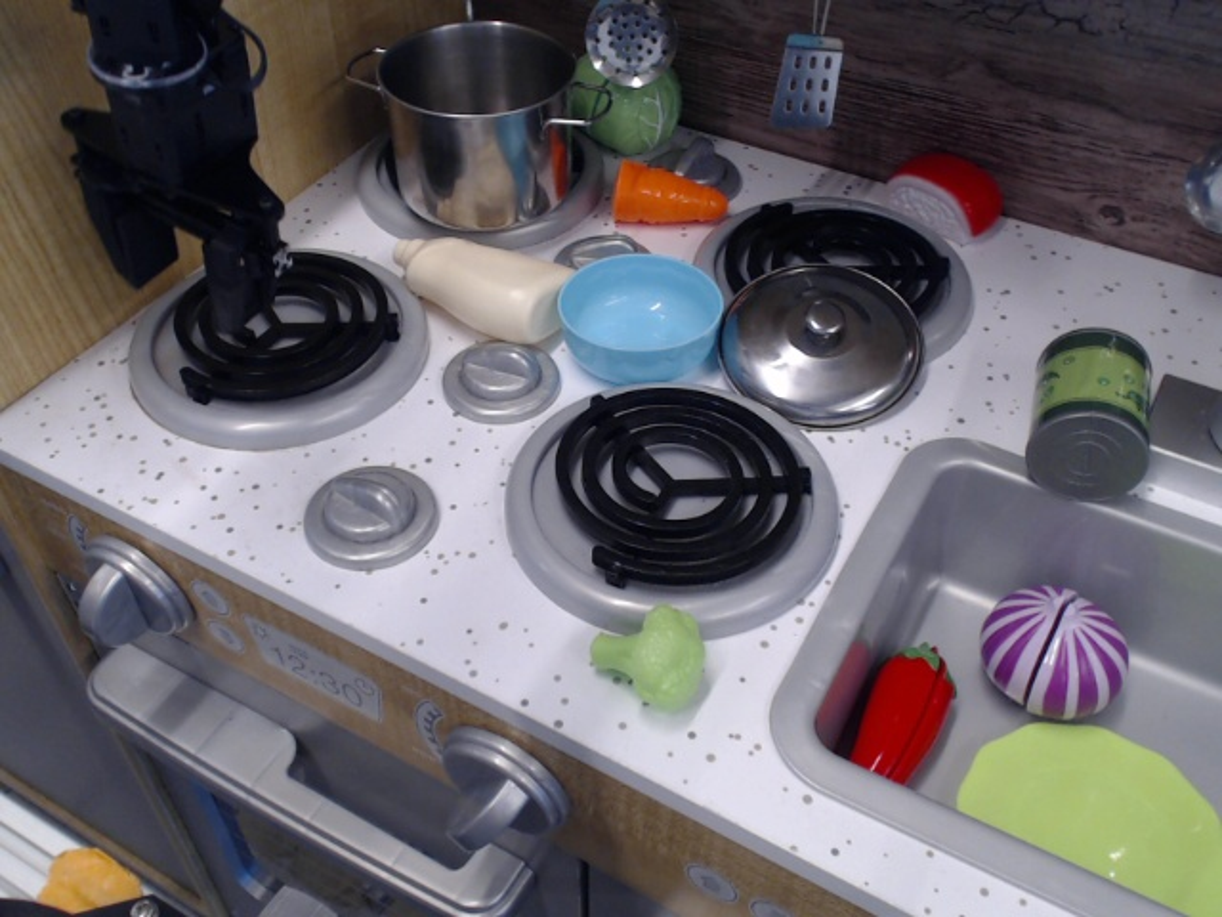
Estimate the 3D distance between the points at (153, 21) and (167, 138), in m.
0.04
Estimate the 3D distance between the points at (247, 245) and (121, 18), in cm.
8.7
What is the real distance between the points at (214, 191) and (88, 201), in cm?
6.4
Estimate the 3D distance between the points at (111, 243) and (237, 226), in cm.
6.9
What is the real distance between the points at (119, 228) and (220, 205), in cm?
6.3
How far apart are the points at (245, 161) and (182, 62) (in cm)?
5.0
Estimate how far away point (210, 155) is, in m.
0.43
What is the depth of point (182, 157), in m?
0.41
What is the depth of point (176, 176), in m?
0.42
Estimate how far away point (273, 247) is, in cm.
43.1
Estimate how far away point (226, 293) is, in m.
0.44
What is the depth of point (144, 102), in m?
0.40
